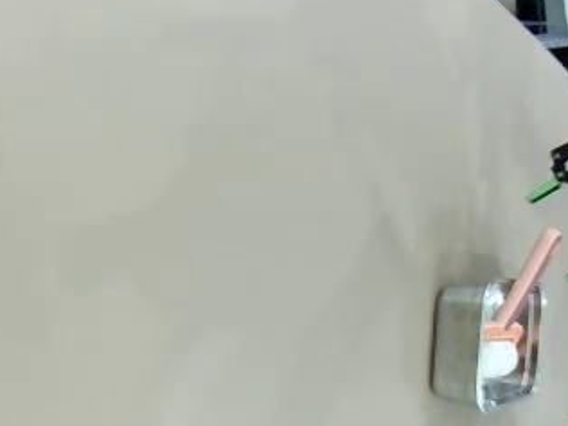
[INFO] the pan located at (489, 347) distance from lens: 0.620 m
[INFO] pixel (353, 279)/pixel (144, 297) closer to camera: pixel (144, 297)
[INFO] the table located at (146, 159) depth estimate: 0.357 m
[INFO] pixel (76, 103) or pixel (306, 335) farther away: pixel (306, 335)
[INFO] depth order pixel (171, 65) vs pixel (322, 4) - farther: pixel (322, 4)
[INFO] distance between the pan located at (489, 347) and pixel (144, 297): 0.399 m
